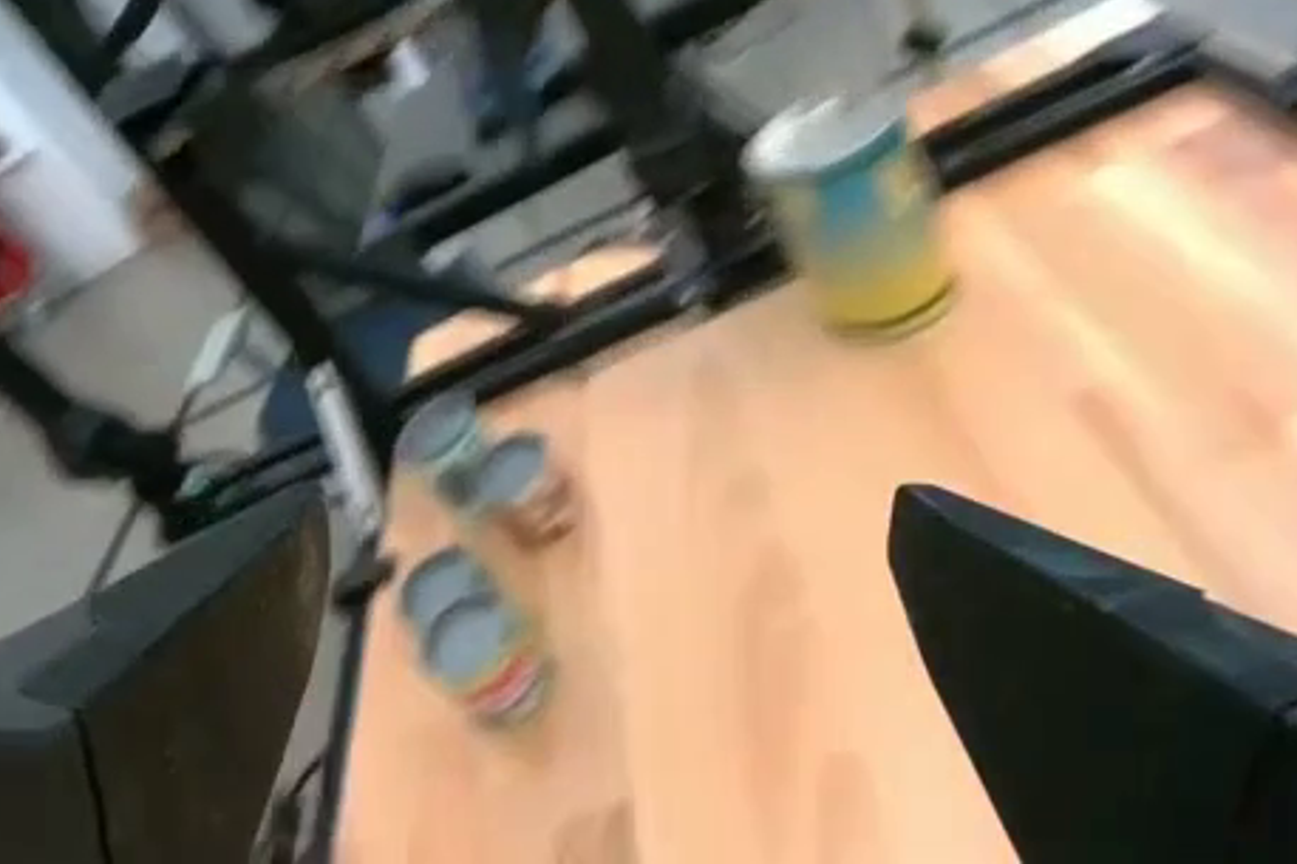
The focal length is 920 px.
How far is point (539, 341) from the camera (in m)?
0.86
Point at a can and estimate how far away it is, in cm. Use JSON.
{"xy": [836, 165], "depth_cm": 37.1}
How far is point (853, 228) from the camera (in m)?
0.39
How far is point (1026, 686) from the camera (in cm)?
8.4
